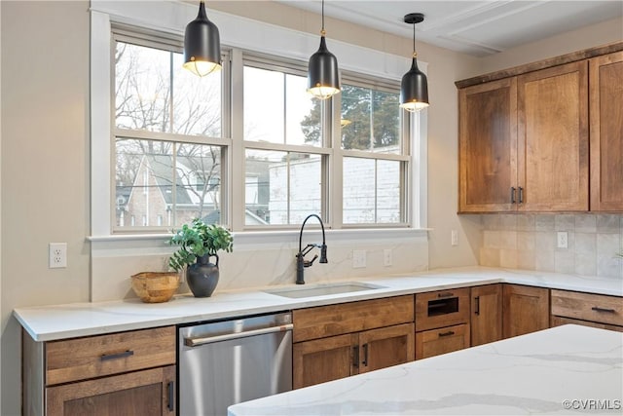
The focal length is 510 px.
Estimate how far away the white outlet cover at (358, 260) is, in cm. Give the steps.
Edges: (359, 249), (359, 268)
Physical span ≈ 11.9 cm
Span in pixels = 268 - 249 = 19 px
Depth = focal length × physical span / span in pixels = 510 × 11.9 / 19 = 319.4 cm
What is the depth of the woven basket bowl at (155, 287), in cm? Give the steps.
Edges: (131, 283), (179, 283)
Physical span ≈ 22.6 cm
Span in pixels = 179 - 131 = 48 px
Depth = focal length × physical span / span in pixels = 510 × 22.6 / 48 = 240.1 cm
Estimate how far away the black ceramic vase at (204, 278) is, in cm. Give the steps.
Edges: (203, 255), (203, 297)
Physical span ≈ 21.0 cm
Span in pixels = 297 - 255 = 42 px
Depth = focal length × physical span / span in pixels = 510 × 21.0 / 42 = 255.0 cm
